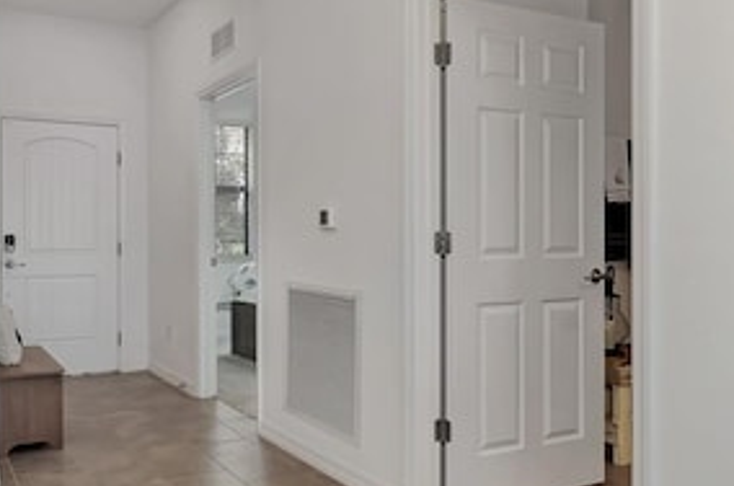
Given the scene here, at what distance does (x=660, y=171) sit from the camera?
1936mm

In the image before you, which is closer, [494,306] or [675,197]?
[675,197]

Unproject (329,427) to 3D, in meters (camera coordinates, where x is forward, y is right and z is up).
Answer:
(3.34, -0.19, -0.85)

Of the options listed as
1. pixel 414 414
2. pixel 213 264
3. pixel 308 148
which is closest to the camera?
pixel 414 414

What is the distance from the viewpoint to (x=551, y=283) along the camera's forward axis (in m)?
3.09

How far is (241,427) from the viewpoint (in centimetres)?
403

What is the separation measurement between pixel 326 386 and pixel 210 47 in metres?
2.31

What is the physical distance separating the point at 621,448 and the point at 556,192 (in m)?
1.39

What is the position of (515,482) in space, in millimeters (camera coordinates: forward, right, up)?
(3023, 569, -957)

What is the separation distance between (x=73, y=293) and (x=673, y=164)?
4424 millimetres

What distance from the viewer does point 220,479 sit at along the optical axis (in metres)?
3.19

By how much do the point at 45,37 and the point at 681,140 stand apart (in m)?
4.51

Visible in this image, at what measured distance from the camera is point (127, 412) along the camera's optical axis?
4235mm

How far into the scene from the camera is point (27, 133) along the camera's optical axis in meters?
4.92

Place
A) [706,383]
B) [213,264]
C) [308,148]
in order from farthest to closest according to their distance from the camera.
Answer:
[213,264], [308,148], [706,383]

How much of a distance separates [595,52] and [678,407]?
178 cm

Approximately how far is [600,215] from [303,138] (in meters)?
1.37

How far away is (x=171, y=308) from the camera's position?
5.09 m

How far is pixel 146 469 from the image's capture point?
3275mm

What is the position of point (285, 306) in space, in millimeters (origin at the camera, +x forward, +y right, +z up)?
(3665, -437, -322)

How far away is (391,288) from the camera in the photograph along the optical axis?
9.65 feet

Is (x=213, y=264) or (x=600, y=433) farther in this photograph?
(x=213, y=264)

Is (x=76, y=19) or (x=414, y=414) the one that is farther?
(x=76, y=19)
